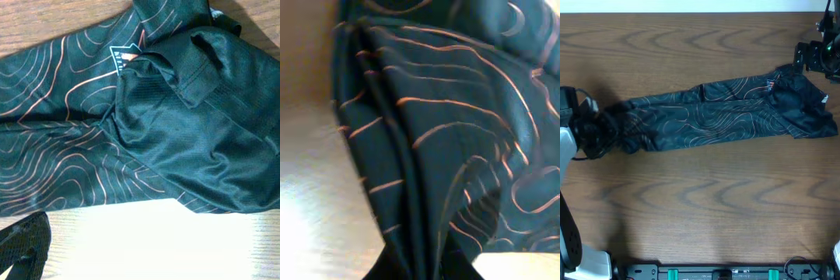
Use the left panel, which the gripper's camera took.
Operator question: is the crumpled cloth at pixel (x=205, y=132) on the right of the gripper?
Yes
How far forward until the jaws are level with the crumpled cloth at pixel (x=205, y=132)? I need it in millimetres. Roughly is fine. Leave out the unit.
124
